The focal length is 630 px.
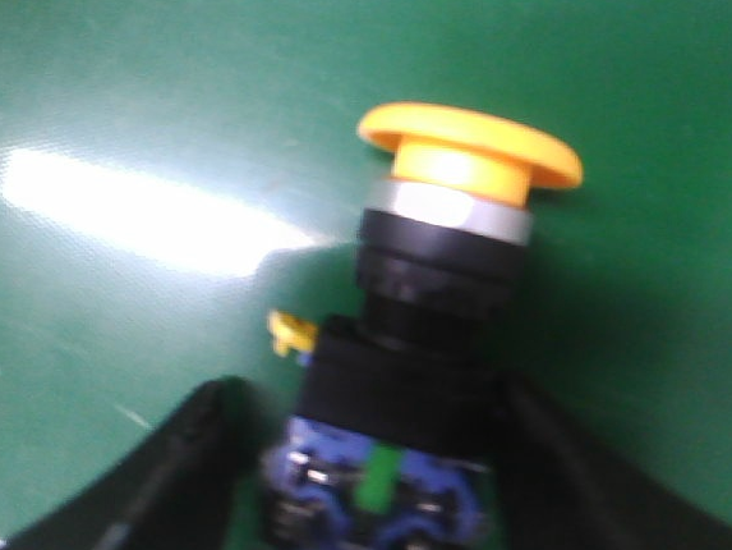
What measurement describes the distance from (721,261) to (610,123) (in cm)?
3.7

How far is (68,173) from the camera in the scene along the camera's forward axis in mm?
133

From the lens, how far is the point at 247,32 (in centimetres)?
13.3

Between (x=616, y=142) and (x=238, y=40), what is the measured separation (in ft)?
0.274

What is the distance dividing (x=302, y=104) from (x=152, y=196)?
3.7 centimetres

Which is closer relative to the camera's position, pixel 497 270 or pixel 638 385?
pixel 497 270

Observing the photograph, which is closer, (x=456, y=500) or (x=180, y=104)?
(x=456, y=500)

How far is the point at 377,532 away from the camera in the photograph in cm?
11.2

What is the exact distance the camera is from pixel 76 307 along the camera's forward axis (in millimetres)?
132

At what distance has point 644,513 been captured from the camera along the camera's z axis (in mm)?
81

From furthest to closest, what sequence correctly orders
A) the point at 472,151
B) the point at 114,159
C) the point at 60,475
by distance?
the point at 114,159
the point at 472,151
the point at 60,475

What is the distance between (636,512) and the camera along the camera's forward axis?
0.082 metres

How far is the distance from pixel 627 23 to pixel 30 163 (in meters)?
0.130

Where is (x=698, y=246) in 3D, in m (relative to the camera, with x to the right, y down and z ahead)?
(0.070, -0.006, 0.134)

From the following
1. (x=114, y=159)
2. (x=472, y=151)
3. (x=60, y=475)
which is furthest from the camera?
(x=114, y=159)

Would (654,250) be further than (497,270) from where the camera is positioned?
Yes

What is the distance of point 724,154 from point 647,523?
89mm

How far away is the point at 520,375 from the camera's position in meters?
0.120

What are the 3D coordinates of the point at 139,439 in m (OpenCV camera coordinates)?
(-0.033, 0.024, 0.092)

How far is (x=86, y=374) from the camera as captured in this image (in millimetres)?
132

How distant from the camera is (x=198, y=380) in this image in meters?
0.133

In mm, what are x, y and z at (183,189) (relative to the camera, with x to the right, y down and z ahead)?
(-39, -18, 133)

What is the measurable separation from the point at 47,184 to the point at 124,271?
25 millimetres
